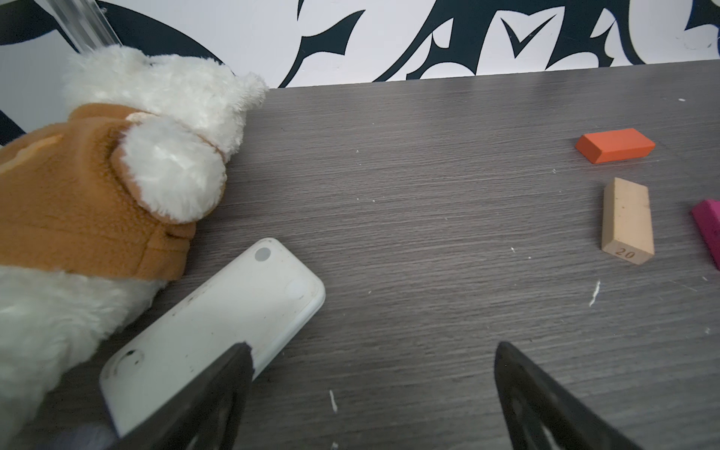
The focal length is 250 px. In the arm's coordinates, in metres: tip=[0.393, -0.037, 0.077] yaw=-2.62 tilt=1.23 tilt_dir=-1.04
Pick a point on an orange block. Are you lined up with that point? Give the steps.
Orange block: at (621, 144)
Going straight down, the gripper lands at: (369, 395)
Offset right in the picture ≈ 0.259 m
Offset up in the picture ≈ 0.196 m
Picture right, in the arm's axes = (cos(yaw), sin(yaw)) = (cos(-2.62), sin(-2.62)) = (-0.867, -0.498)
Picture up, in the arm's axes = (-sin(yaw), cos(yaw)) = (0.498, -0.867)
Move = offset right × picture right + offset up × picture up = 0.259 × (-0.867, -0.498) + 0.196 × (0.498, -0.867) = (-0.127, -0.299) m
Goal = tip + move = (0.393, -0.037) + (-0.127, -0.299) = (0.266, -0.336) m
Distance to move = √((-0.127)² + (-0.299)²) = 0.325 m
Lined up (within 0.02 m)? 0.325 ≥ 0.02, so no
